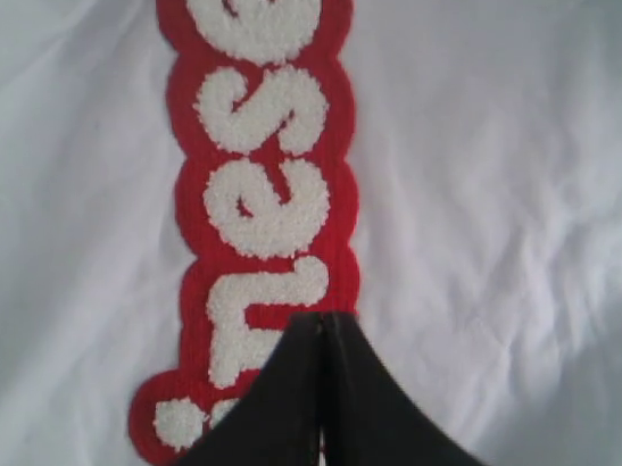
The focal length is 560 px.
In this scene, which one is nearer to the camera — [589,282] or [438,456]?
[438,456]

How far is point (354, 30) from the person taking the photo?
20.2 centimetres

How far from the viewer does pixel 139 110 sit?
0.210m

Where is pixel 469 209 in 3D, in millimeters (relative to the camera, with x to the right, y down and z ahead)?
(59, -9, 207)

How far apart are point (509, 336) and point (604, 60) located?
111 millimetres

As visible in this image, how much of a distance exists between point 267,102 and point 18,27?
3.79 inches

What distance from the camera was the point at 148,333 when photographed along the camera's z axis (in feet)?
0.705

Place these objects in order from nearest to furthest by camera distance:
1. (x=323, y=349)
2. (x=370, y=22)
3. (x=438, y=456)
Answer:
(x=438, y=456)
(x=323, y=349)
(x=370, y=22)

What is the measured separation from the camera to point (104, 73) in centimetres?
20.9

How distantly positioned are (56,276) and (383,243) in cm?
12.4

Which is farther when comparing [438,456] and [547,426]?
[547,426]

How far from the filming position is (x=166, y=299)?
0.214 meters

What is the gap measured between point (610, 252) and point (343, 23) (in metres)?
0.133

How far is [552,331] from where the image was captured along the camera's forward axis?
0.709ft

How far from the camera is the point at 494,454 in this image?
22.7cm

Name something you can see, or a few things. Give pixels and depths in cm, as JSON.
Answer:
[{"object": "red lettering", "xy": [260, 184], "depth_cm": 20.7}]

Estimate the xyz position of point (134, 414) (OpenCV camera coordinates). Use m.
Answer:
(-0.066, 0.068, 0.218)

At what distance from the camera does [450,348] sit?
216mm
